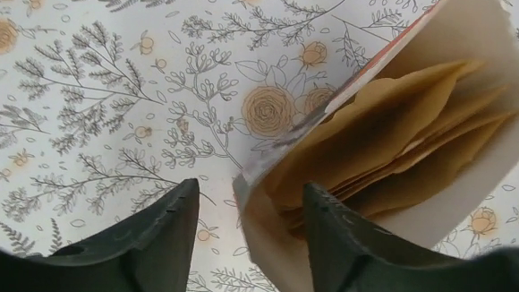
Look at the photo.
Along the approach direction, how far is the box at [489, 29] past the fingertips in centimetres? Just the number. 4.2
I'm aiming for the box at [489, 29]: left or right from here? right
